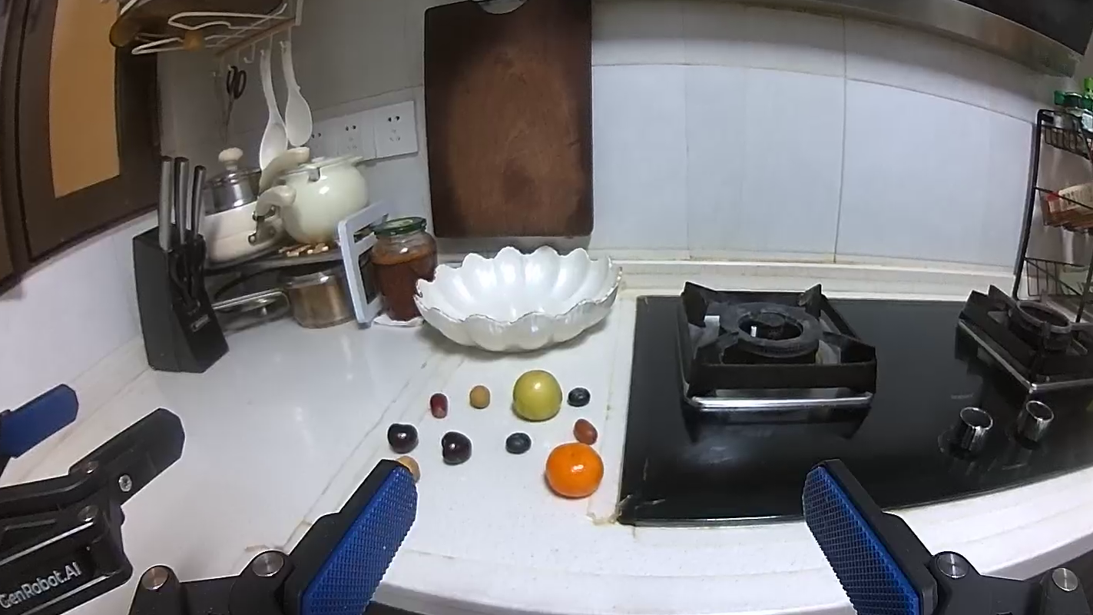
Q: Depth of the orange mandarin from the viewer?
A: 0.346 m, roughly.
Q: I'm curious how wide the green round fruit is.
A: roughly 0.048 m
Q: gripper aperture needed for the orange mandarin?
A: I'd say 0.045 m.
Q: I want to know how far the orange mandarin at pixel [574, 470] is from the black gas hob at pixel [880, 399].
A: My estimate is 0.333 m.
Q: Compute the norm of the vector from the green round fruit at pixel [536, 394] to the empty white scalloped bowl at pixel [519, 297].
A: Roughly 0.312 m.
